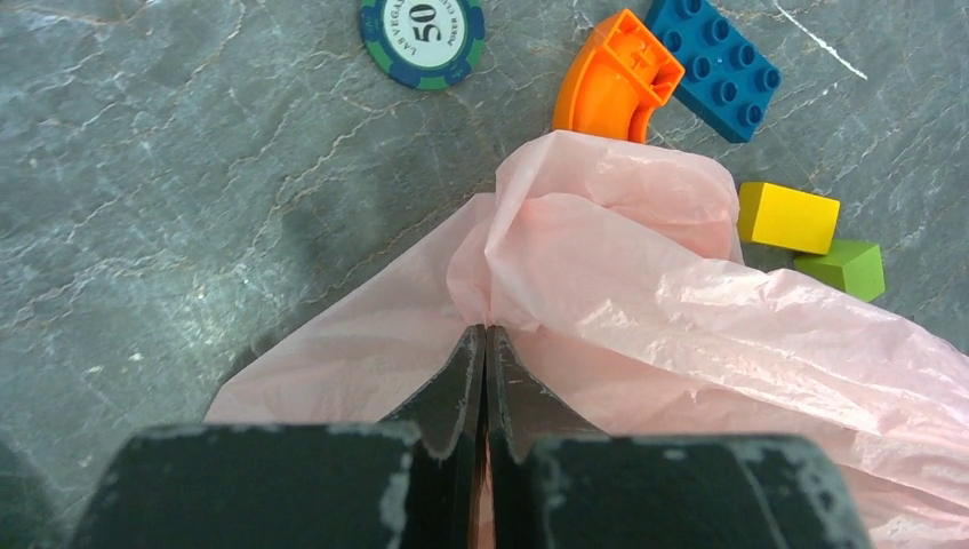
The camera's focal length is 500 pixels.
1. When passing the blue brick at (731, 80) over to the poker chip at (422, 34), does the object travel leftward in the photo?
yes
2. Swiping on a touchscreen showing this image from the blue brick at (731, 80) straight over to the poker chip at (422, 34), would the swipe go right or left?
left
